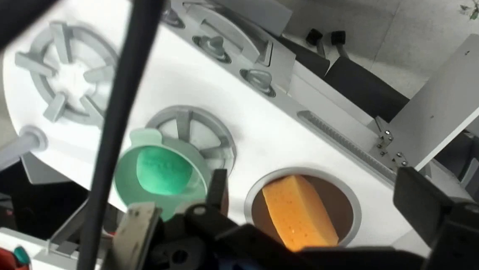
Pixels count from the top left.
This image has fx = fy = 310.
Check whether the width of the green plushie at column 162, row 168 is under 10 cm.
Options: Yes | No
Yes
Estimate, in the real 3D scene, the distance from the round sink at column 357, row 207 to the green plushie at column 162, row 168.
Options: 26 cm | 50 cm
26 cm
